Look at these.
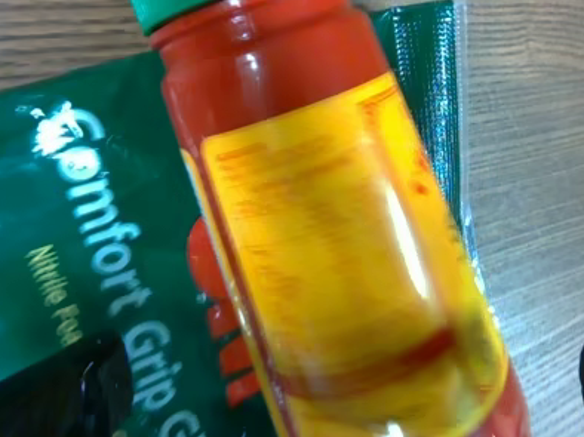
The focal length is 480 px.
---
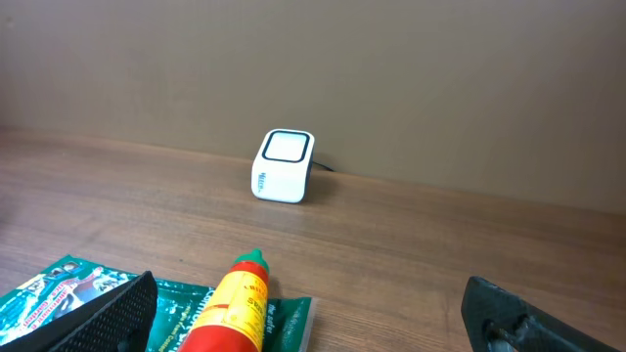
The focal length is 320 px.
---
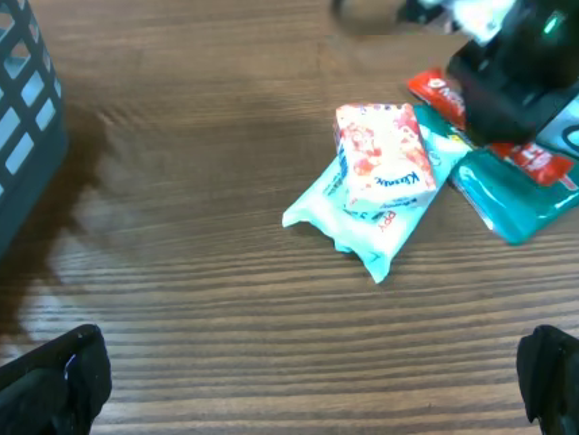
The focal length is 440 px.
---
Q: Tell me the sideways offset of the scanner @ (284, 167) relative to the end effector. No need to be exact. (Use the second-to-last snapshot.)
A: About 4 centimeters to the left, I think.
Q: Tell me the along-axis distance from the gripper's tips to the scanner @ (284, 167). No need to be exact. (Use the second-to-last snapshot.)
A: Estimated 39 centimeters.
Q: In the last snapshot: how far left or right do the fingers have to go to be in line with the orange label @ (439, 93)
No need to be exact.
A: Roughly 10 centimeters to the right for the orange label @ (439, 93).
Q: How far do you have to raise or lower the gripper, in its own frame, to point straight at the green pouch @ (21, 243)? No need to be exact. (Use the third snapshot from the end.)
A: Moving 2 centimeters up aligns it.
